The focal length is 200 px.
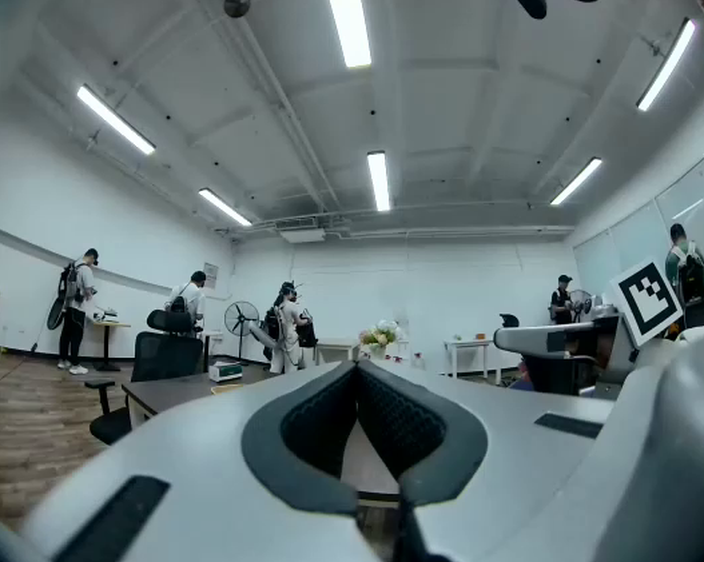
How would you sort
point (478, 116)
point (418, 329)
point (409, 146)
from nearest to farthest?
point (478, 116), point (409, 146), point (418, 329)

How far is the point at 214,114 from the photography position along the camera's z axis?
175.0 cm

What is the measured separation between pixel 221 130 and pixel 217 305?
12.115ft

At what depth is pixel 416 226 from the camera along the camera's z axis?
3.830 m

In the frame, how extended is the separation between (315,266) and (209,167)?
2.765 m

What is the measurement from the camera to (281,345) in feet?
7.615

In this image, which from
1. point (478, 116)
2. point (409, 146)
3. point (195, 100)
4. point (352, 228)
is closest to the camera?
point (195, 100)

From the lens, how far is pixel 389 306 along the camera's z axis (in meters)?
3.771

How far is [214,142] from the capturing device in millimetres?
2174

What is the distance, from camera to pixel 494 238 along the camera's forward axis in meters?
3.642

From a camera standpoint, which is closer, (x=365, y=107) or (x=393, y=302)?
(x=365, y=107)

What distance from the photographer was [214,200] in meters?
2.607

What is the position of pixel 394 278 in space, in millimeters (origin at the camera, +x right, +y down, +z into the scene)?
(833, -47, 3893)

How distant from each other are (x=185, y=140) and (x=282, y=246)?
2.948 metres

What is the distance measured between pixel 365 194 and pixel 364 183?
1.026 feet

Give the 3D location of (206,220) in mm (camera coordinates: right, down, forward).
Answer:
(-3246, -1285, 3792)

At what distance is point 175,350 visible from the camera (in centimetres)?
116.1

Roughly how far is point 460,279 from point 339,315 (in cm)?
242.1

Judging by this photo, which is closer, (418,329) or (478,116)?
(478,116)

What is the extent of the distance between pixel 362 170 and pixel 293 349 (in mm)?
2955

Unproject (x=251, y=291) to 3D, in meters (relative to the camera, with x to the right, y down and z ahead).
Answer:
(-2.317, 0.274, 4.413)

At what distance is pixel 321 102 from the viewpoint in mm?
1885

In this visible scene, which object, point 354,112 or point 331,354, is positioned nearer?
point 354,112
